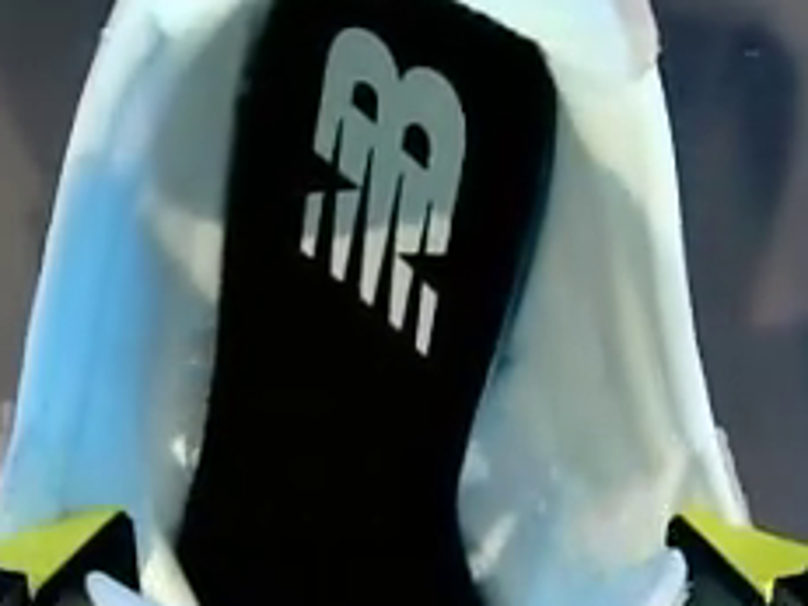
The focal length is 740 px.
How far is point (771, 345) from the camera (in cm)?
19.7
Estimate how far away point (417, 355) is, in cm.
14.2
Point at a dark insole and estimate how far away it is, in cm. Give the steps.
Position in the image: (397, 117)
Edges: (223, 298), (500, 332)
Apparent span = √((500 − 223)² + (332 − 298)²) = 279 px
True span ≈ 5.4 cm
Depth = focal length × true span ÷ apparent span = 740 × 5.4 ÷ 279 = 14.3 cm
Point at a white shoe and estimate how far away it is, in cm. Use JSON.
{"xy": [365, 338], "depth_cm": 14.2}
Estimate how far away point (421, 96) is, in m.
0.131
